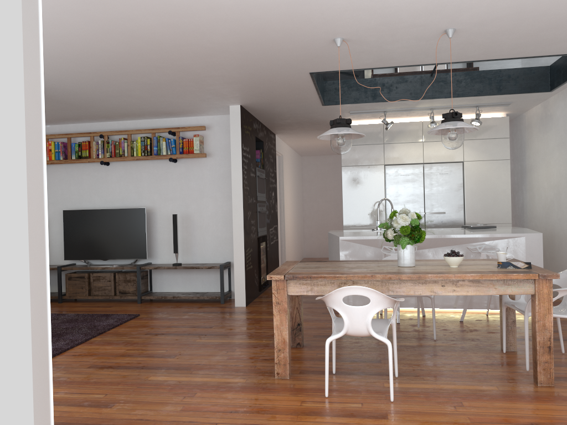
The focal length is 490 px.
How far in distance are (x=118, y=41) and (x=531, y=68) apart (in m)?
4.70

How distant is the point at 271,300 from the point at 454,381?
134 inches

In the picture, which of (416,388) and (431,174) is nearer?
(416,388)

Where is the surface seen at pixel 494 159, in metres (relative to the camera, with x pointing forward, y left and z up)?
(7.05, -3.03, 0.76)

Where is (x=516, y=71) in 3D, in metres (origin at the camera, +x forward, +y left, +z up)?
(5.85, -2.77, 1.68)

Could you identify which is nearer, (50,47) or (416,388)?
(416,388)

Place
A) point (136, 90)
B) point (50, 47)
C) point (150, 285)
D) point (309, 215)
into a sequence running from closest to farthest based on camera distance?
point (50, 47) → point (136, 90) → point (150, 285) → point (309, 215)

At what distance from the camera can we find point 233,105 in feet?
20.0

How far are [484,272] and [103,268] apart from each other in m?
5.05

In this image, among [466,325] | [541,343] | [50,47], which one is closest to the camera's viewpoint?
[541,343]

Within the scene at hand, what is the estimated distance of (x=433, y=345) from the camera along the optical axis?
4.17 m

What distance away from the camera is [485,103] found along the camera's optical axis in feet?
20.9

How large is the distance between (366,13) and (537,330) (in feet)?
7.82

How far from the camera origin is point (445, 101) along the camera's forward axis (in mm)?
6206

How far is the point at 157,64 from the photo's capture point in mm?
4344

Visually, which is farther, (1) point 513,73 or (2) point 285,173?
(2) point 285,173

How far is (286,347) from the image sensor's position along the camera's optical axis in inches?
135

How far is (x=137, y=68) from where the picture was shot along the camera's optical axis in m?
4.46

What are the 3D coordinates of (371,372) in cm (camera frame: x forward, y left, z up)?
(354, -64, -115)

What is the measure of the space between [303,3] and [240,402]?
100 inches

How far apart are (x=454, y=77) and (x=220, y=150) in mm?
3131

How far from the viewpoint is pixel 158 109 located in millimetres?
6208

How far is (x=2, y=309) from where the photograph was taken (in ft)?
5.50
